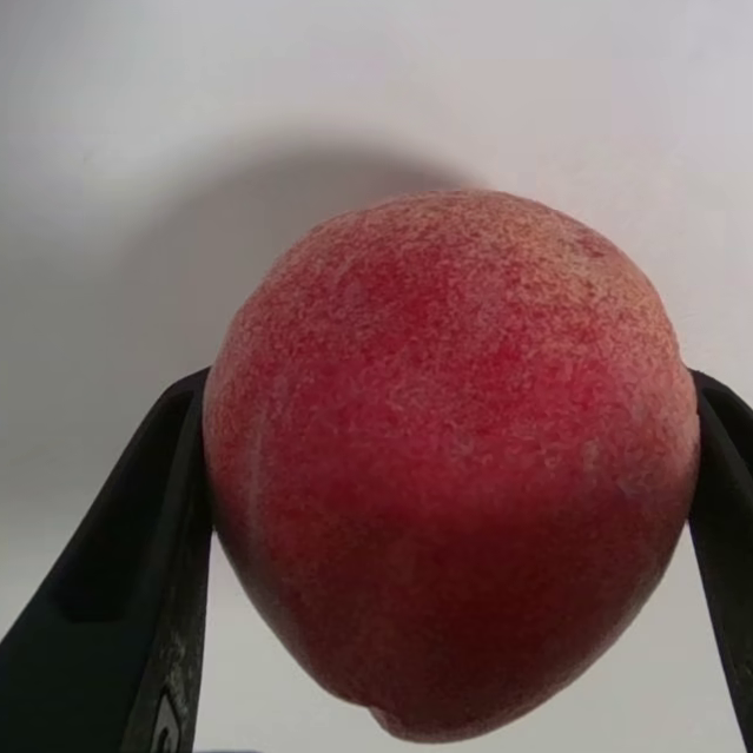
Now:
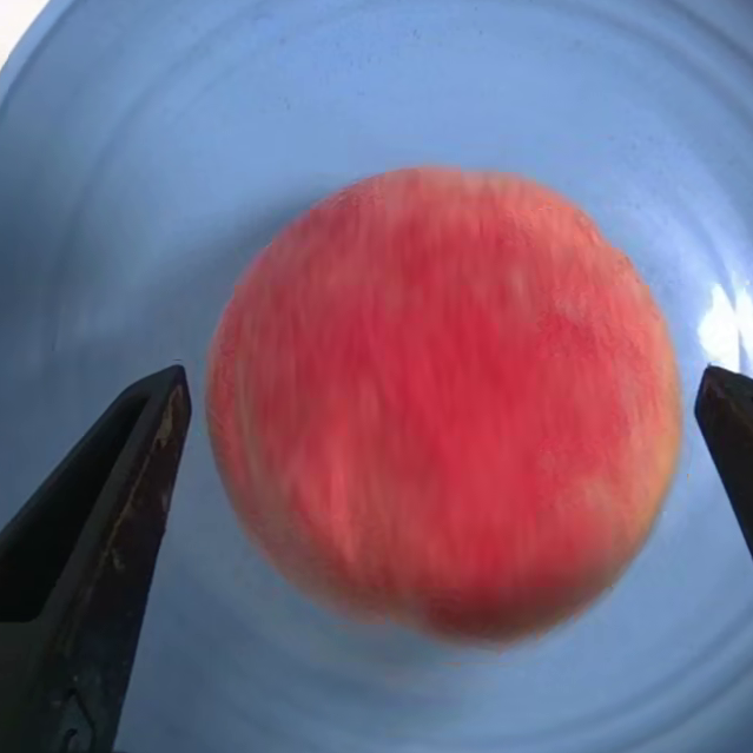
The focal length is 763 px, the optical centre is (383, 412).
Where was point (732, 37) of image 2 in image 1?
out of view
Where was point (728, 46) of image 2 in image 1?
out of view
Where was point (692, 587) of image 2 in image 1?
out of view
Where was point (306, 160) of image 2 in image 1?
out of view
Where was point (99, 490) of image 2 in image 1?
on the gripper
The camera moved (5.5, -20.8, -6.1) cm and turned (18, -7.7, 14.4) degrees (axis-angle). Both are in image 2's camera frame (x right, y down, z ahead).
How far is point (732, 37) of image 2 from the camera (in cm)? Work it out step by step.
Same point in image 1: out of view, so can't triangulate
Depth ~ 14.4 cm
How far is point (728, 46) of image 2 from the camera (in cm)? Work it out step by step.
Same point in image 1: out of view, so can't triangulate
Depth ~ 14.5 cm
